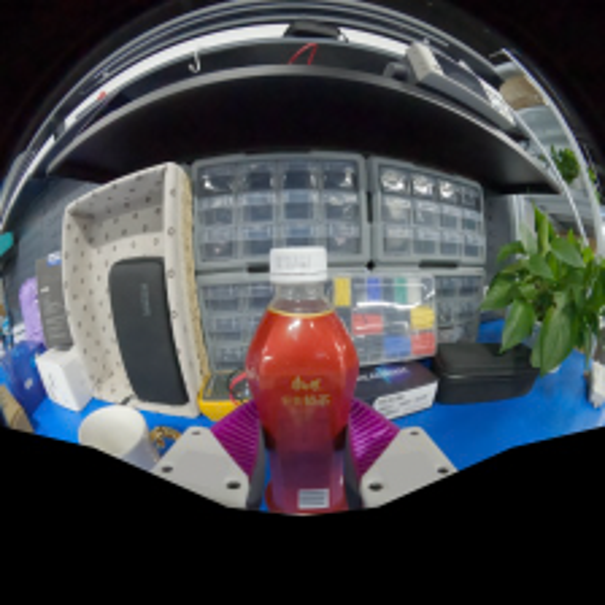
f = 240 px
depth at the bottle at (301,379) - 0.094 m
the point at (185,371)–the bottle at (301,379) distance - 0.243 m
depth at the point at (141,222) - 0.296 m
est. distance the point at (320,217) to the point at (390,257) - 0.130 m
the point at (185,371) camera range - 0.271 m
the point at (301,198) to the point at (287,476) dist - 0.342 m
